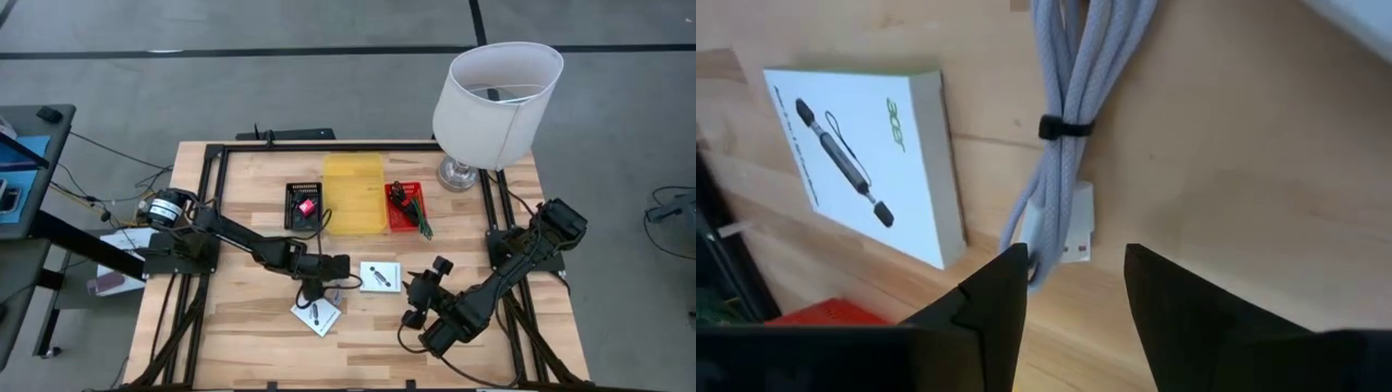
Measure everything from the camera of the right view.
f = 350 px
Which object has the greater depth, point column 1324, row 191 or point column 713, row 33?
point column 713, row 33
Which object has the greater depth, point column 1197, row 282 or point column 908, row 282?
point column 908, row 282
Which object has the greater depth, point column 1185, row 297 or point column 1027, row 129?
point column 1027, row 129
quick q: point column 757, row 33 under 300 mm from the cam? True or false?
true
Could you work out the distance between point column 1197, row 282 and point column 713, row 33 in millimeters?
324 mm
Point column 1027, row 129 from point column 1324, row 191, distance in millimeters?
87 mm
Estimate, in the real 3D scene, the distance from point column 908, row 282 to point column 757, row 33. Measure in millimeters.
169 mm
